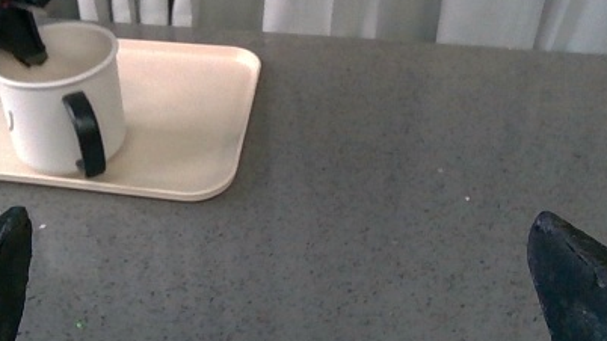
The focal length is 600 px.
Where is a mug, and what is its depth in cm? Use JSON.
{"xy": [61, 104], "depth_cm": 42.3}
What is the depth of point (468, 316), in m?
0.360
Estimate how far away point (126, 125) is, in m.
0.530
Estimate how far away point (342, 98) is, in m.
0.566
